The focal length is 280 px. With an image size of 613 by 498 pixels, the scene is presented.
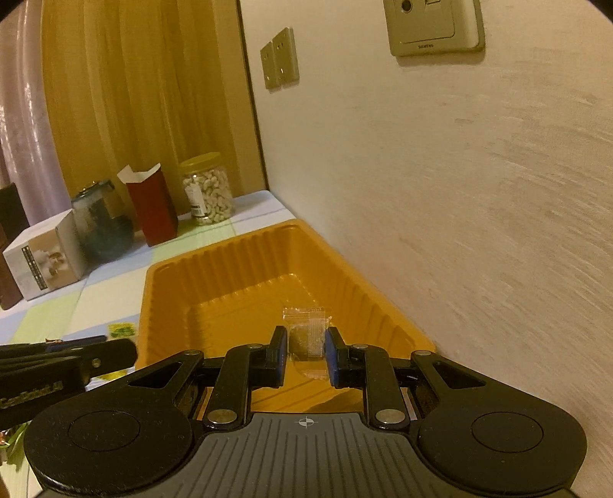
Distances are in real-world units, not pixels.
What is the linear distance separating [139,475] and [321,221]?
0.423 m

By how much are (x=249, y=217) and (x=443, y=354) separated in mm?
453

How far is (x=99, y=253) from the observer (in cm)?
49.6

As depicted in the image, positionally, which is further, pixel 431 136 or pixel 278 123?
pixel 278 123

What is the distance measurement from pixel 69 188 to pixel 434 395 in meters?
0.780

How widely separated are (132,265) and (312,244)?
0.377 m

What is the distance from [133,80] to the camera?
0.462 m

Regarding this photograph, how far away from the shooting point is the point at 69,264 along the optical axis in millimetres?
453

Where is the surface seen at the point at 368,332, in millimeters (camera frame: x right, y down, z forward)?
(55, 57, 237)

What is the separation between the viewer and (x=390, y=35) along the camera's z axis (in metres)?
0.154

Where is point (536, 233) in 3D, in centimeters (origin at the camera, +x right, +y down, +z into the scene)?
(12.8, -1.7, 11.9)

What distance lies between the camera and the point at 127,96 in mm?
476

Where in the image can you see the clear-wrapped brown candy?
(305, 339)

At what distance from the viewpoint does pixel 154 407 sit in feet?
0.180

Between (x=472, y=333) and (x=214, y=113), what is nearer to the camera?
(x=472, y=333)

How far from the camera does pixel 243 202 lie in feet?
2.142

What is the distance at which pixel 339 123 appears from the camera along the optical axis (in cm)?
29.0

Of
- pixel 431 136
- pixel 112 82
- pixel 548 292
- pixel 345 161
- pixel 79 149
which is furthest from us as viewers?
pixel 79 149
